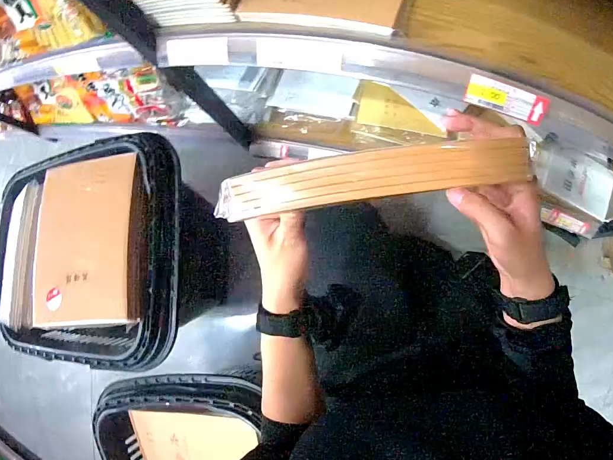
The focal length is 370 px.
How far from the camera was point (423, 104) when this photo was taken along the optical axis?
68.2 cm

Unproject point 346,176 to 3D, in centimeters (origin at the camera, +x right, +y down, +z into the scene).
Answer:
(2.3, -3.2, 21.5)

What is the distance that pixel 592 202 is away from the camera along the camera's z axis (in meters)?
0.683

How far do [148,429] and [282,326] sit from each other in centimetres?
43.6

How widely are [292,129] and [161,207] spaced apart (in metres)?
0.402

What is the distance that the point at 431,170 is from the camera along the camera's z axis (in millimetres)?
205

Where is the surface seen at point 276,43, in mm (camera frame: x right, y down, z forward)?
(-44, -228, 406)

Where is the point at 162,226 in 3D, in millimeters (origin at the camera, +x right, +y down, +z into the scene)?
(-224, -13, 542)

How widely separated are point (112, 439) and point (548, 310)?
2.479 feet

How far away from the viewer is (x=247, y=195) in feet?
0.731

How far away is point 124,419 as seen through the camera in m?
0.575

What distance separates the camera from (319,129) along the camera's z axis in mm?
830

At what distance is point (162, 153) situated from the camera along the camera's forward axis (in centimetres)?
56.1

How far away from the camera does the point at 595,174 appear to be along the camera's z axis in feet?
2.237

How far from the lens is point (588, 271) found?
0.810 metres

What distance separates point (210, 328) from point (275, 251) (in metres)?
0.748
